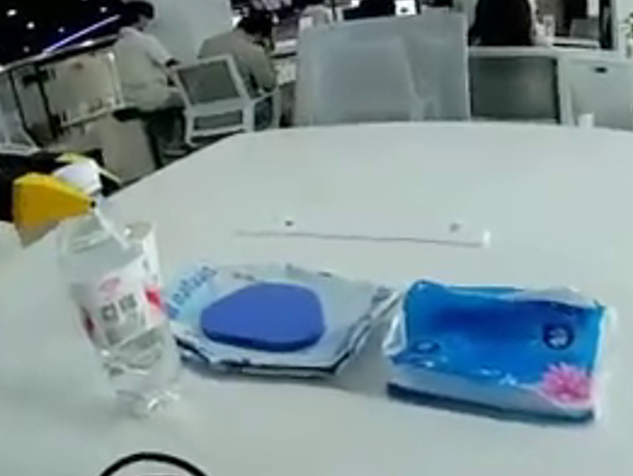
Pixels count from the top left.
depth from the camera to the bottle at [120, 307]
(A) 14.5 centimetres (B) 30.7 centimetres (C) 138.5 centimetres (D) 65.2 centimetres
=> (B)
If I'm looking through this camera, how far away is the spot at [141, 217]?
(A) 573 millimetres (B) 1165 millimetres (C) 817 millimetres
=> (C)
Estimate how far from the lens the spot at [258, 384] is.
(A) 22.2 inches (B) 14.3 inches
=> (B)
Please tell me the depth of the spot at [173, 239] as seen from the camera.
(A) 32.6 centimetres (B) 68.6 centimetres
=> (B)
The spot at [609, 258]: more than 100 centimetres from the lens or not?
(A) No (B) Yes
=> (A)
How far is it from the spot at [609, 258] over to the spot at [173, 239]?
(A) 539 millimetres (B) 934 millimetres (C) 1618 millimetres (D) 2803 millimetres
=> (A)
